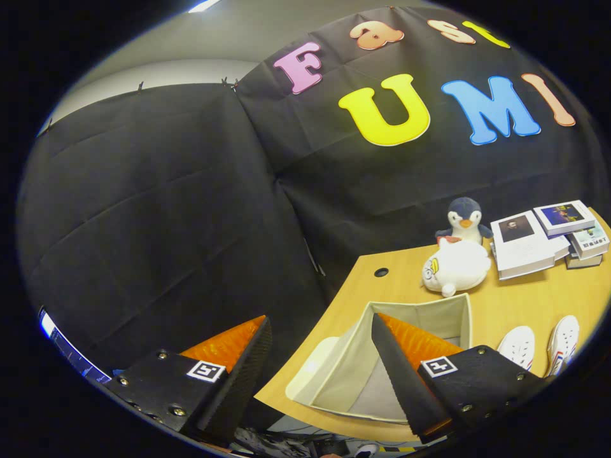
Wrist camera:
Between the white plush toy at [457, 267] and the beige fabric storage box at [447, 318], what's closest to the camera?
beige fabric storage box

camera to the penguin plush at [465, 221] distance pls
In centimetres, please. Number only.
44.7

The white plush toy at [457, 267] and the point at [227, 112]: distance, in centimetres? Number only.
115.8

How far from the beige fabric storage box at [447, 318] is the penguin plush at [465, 221], in centimetres? Number only.
33.4

Is the distance from the camera to the point at [188, 122] greater than the distance to the point at [227, 112]?
No.

